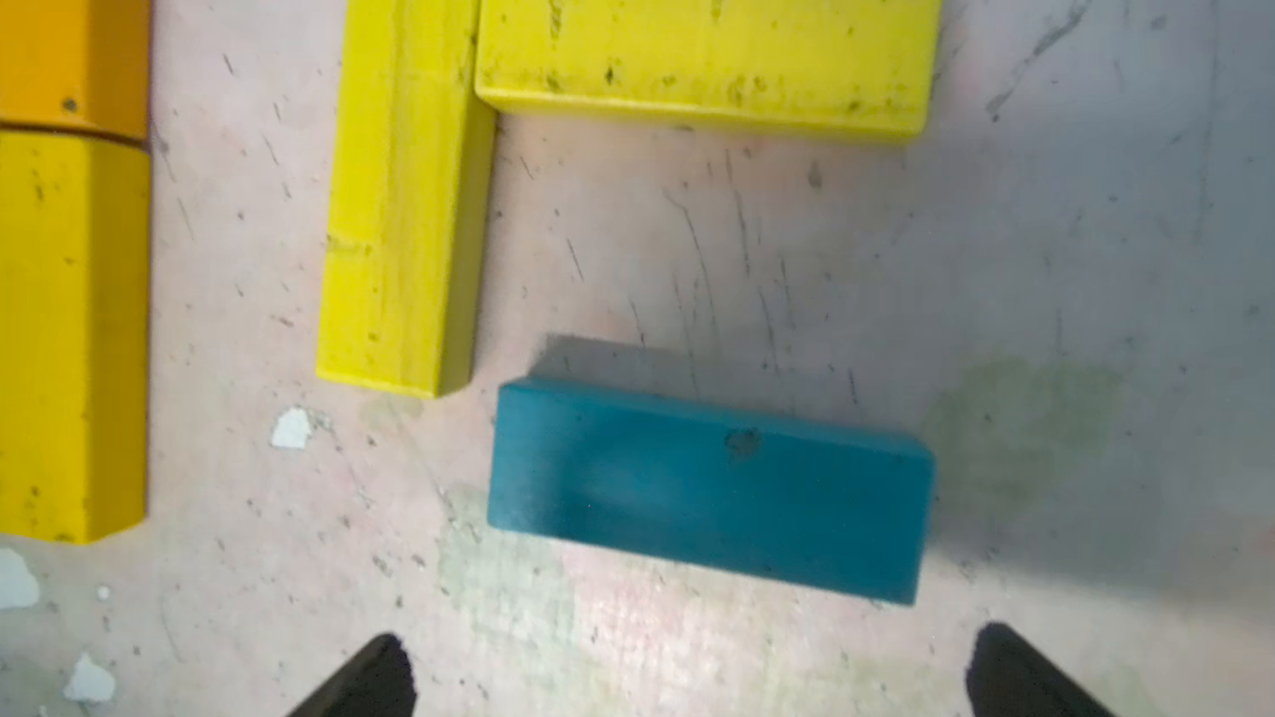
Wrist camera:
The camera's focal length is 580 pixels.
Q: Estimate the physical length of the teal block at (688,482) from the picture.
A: approx. 3.5 inches
